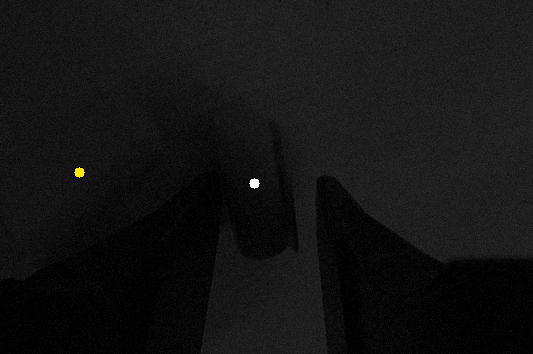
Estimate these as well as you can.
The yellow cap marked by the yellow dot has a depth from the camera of 0.114 meters.
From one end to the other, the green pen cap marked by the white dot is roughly 0.048 meters.
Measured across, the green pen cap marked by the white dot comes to 0.020 meters.
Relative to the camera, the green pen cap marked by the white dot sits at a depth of 0.140 meters.
